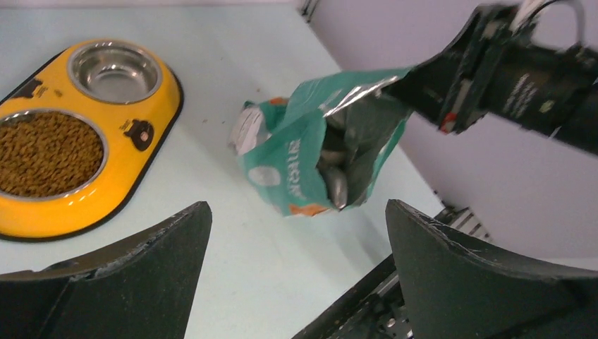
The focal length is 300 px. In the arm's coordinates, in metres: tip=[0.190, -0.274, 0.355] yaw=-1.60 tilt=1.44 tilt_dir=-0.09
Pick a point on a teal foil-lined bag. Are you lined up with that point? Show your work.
Teal foil-lined bag: at (314, 140)
Spot straight below the gripper: (198, 307)
Error right in the picture ≈ 0.039 m
Error up in the picture ≈ 0.094 m
Picture right, in the arm's axes = (cos(yaw), sin(yaw)) = (cos(-1.60), sin(-1.60)) = (-0.029, -1.000)
Picture up, in the arm's axes = (-sin(yaw), cos(yaw)) = (1.000, -0.029)
Move = error right * picture right + error up * picture up = 0.039 * (-0.029, -1.000) + 0.094 * (1.000, -0.029) = (0.093, -0.042) m
New position = tip + move = (0.190, -0.274) + (0.093, -0.042) = (0.283, -0.316) m
Length of the move = sqrt(0.093^2 + (-0.042)^2) = 0.102 m
Lined up (within 0.02 m)? 0.102 >= 0.02, so no
